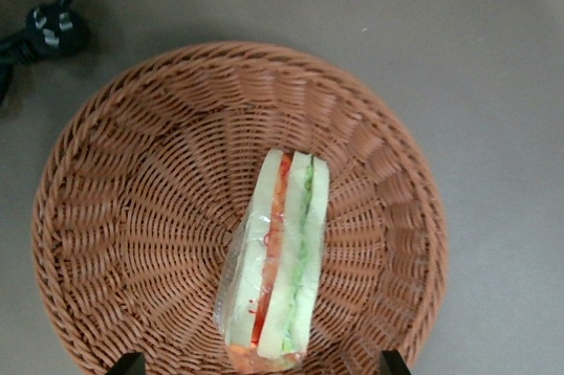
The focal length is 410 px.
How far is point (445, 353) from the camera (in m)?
0.349
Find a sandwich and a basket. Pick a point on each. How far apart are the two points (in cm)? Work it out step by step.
Sandwich: at (279, 258), depth ≈ 24.5 cm
Basket: at (139, 201), depth ≈ 32.0 cm
Difference in the image plane ≈ 12.2 cm
Depth difference = 32.0 − 24.5 = 7.5 cm
Distance = √(difference in the image plane² + depth difference²) = √(12.2² + 7.5²) = 14.3 cm
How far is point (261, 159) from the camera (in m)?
0.316
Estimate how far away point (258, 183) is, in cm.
28.1
